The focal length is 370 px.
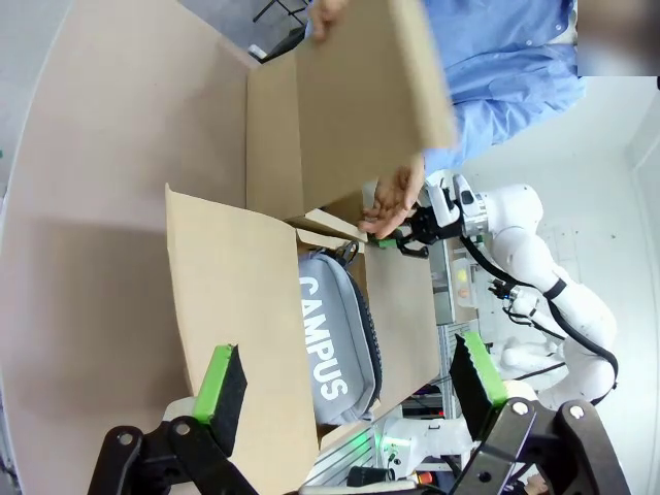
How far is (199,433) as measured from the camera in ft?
0.283

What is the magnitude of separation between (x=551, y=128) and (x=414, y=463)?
105.08 inches

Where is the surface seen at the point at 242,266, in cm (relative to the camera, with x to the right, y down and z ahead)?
(-6.6, 1.0, 27.8)

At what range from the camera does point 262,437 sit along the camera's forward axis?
243 mm

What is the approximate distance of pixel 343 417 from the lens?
385 millimetres

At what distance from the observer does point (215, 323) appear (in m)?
0.228

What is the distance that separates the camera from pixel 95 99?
0.281 meters

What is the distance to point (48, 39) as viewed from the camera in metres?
0.231

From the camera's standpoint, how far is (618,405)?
224.0cm

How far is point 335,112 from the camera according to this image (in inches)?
15.02

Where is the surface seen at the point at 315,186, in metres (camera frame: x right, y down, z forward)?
(-0.016, -0.073, 0.402)

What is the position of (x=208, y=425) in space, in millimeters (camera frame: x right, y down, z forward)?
(-34, 48, 93)

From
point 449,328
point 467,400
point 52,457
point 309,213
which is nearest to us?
point 467,400

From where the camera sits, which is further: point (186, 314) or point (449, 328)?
point (449, 328)

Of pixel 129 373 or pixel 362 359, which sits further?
pixel 362 359

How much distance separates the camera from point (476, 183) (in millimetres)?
3431

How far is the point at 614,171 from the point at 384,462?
10.286 ft

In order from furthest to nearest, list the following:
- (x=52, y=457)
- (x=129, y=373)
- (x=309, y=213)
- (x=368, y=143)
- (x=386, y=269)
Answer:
(x=386, y=269) → (x=309, y=213) → (x=368, y=143) → (x=129, y=373) → (x=52, y=457)

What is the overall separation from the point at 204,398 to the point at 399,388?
799 mm

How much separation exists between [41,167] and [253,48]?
1944 millimetres

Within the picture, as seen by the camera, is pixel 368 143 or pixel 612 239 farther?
pixel 612 239

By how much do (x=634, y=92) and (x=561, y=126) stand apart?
70.7 cm

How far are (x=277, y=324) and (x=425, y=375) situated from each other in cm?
81.6
